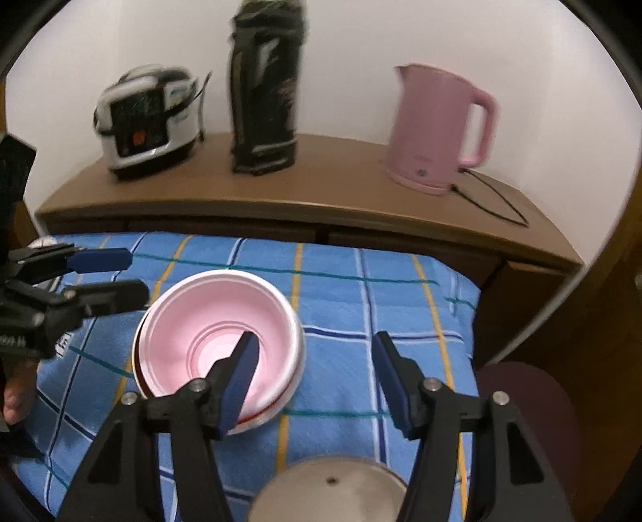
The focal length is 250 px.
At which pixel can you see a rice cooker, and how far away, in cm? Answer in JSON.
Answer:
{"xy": [149, 121], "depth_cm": 28.6}

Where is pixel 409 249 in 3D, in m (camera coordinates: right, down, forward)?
(0.144, -0.036, 0.351)

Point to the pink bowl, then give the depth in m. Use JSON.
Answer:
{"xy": [217, 329], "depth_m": 0.200}

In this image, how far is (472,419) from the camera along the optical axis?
6.0 centimetres

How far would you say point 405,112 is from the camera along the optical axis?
33.4 centimetres

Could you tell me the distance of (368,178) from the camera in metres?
0.396

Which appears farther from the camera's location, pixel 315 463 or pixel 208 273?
pixel 208 273

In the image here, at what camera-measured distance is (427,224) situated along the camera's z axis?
0.321m

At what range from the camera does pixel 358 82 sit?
1.570 feet

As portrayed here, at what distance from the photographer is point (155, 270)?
0.262 metres

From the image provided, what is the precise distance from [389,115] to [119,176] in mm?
661

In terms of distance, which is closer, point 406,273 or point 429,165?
point 406,273

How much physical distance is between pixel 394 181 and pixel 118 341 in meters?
0.474

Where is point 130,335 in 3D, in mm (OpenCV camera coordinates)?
(-192, 64, 198)

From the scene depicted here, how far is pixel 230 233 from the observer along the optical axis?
34.0 cm

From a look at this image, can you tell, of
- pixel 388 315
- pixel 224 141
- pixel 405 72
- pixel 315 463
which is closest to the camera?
pixel 315 463

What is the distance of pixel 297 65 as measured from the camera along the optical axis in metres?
0.274

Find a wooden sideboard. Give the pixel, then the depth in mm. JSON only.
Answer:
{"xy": [321, 209], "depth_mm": 315}

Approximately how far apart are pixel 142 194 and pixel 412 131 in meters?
0.459

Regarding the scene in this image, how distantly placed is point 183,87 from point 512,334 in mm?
1025

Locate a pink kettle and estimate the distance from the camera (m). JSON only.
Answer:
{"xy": [437, 129], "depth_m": 0.315}

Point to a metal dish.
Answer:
[329,490]
